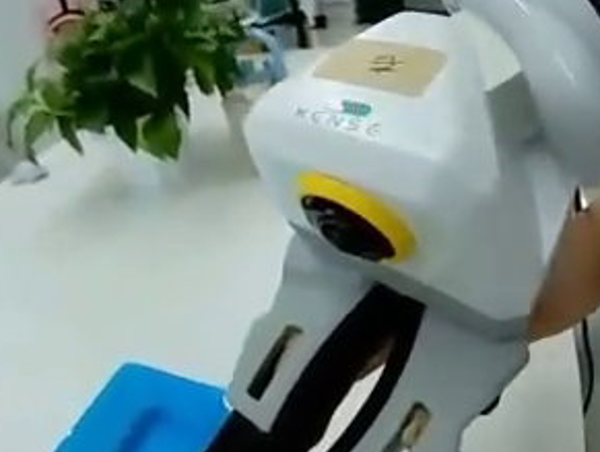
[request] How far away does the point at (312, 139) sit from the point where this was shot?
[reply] about 81 millimetres
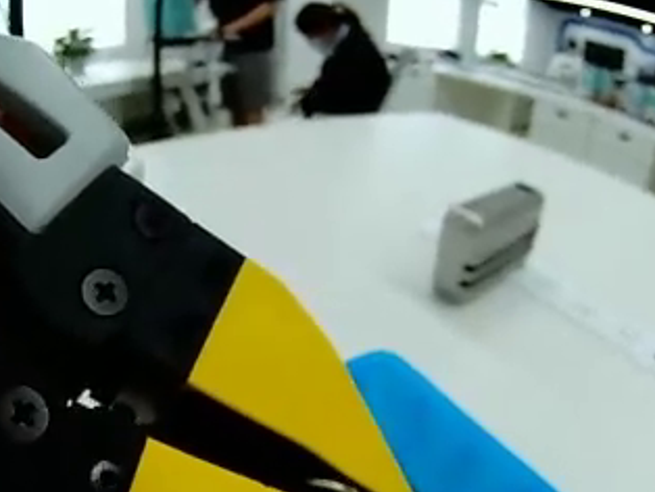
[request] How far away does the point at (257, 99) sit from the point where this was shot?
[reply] about 2466 millimetres
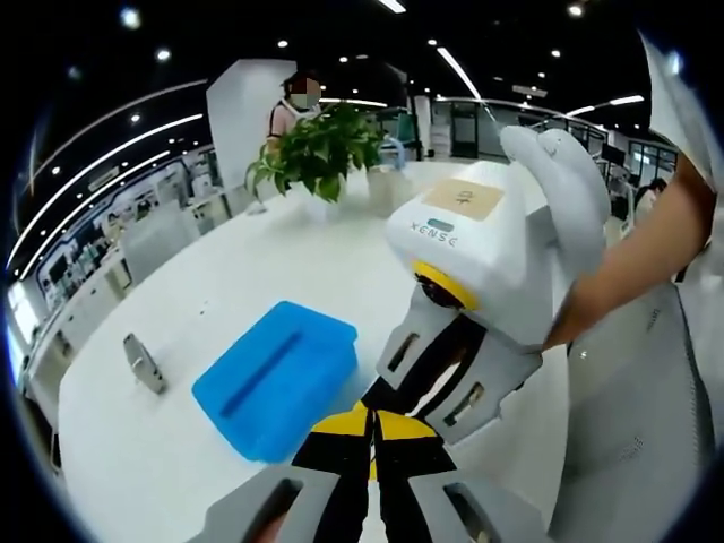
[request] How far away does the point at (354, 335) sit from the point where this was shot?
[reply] about 239 millimetres
